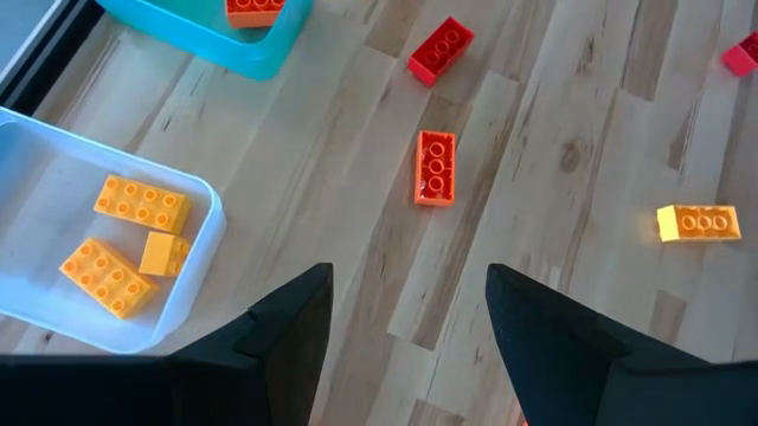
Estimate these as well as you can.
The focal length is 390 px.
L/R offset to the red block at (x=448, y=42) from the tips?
Right by 54mm
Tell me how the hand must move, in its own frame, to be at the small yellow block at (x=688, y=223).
Right by 278mm / down by 72mm / forward by 238mm
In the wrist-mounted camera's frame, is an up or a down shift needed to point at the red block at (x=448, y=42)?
Up
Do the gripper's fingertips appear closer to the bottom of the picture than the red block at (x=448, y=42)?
Yes
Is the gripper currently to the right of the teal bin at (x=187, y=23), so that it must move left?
Yes
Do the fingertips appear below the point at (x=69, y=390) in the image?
No
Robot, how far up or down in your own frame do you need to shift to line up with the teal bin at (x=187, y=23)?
Up by 97mm
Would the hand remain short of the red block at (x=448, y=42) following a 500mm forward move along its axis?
No
